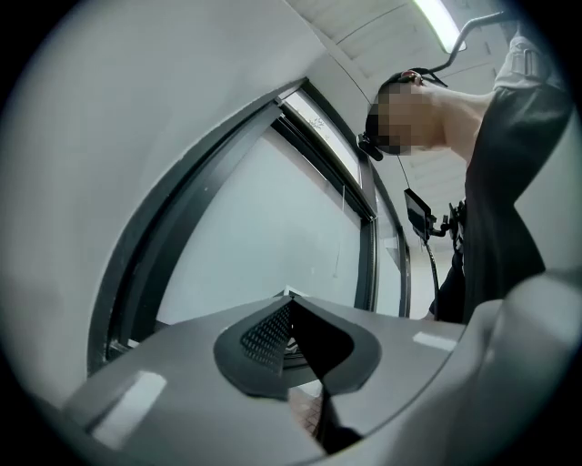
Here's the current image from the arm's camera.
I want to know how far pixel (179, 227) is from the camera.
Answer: 19 centimeters
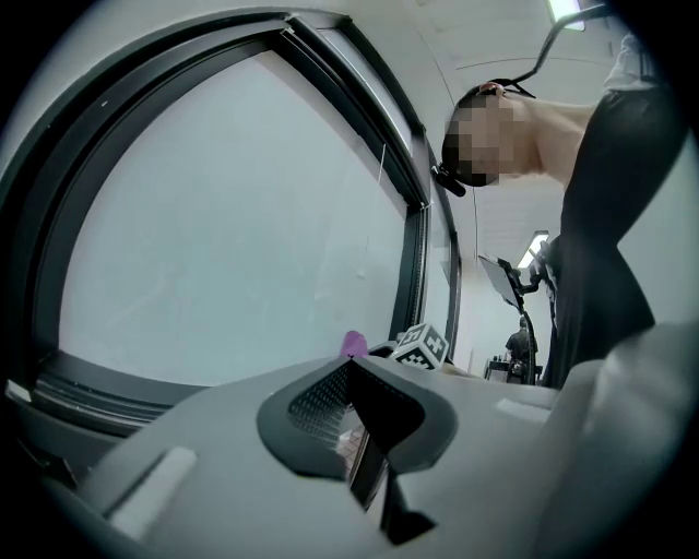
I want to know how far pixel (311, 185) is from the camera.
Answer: 33 centimeters
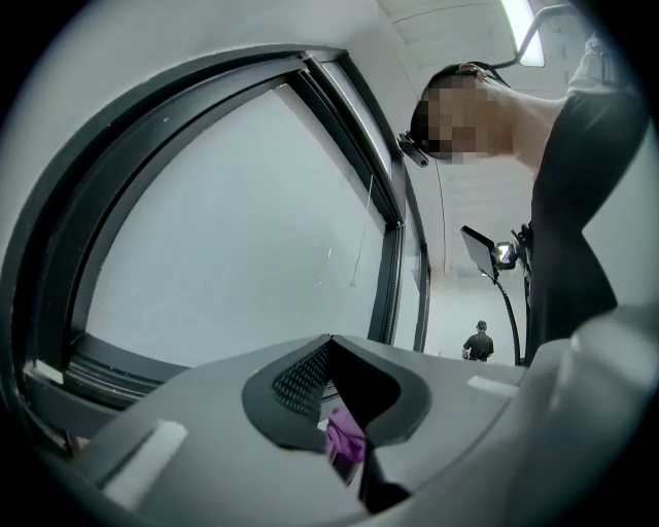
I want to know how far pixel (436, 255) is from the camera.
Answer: 247 centimeters
